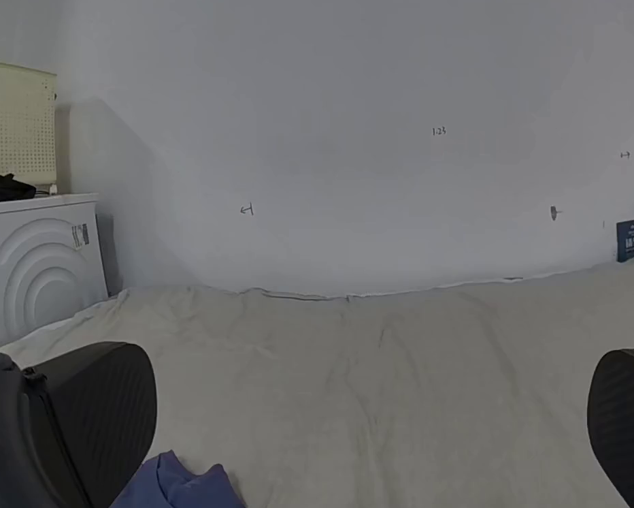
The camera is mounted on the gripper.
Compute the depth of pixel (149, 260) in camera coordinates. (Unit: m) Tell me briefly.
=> The camera sees pixel (149, 260) at a depth of 1.46 metres.
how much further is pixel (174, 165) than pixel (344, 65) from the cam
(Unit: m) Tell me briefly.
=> The depth of pixel (174, 165) exceeds that of pixel (344, 65) by 0.24 metres.
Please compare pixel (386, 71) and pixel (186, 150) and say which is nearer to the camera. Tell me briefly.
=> Between pixel (386, 71) and pixel (186, 150), the lens is nearest to pixel (386, 71).
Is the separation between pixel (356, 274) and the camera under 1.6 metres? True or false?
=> True.
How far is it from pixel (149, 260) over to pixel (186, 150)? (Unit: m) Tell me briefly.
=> Going straight from pixel (149, 260) to pixel (186, 150) covers 0.46 metres.
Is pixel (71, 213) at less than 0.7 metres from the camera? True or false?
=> False.
